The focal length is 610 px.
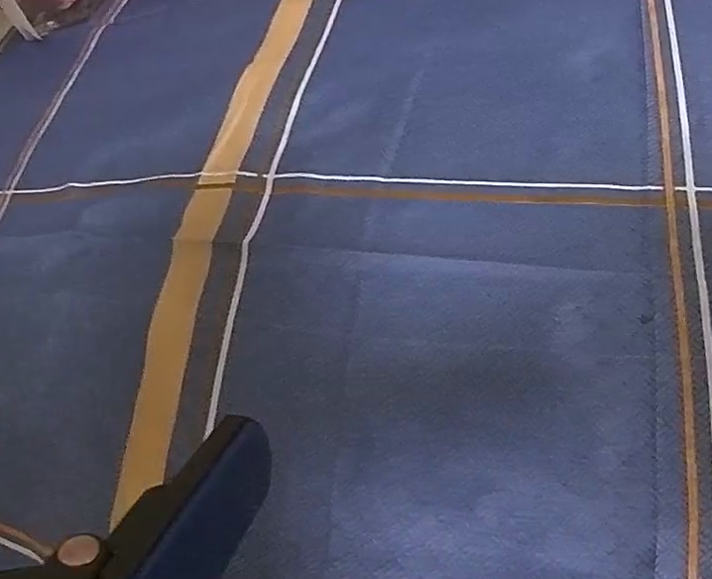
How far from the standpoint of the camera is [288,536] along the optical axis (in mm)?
219

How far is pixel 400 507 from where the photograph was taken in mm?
210

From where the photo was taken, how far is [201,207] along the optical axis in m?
0.310

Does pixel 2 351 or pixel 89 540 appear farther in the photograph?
pixel 2 351

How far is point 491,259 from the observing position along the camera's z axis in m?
0.243

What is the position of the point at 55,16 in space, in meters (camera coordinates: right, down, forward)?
(-0.305, -0.243, 0.492)

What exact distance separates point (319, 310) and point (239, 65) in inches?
7.35

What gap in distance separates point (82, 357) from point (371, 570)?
7.19 inches

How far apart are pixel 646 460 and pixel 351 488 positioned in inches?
4.20

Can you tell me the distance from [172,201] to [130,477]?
14.5 cm

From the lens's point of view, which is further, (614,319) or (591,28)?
(591,28)

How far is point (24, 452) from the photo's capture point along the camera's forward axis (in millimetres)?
281

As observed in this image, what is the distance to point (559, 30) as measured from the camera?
289 mm

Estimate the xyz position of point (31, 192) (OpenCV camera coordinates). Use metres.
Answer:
(-0.232, -0.060, 0.380)

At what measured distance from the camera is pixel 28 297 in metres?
0.331

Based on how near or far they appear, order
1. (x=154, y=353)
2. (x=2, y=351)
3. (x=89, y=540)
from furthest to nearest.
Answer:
(x=2, y=351) > (x=154, y=353) > (x=89, y=540)

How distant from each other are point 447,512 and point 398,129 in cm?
18.0

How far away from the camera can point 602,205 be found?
0.776 feet

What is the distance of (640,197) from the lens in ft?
0.761

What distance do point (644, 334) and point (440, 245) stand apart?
0.301 ft

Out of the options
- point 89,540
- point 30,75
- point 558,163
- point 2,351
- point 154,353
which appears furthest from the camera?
point 30,75

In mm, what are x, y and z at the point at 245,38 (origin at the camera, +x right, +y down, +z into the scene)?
(-79, -160, 372)

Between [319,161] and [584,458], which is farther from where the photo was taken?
[319,161]
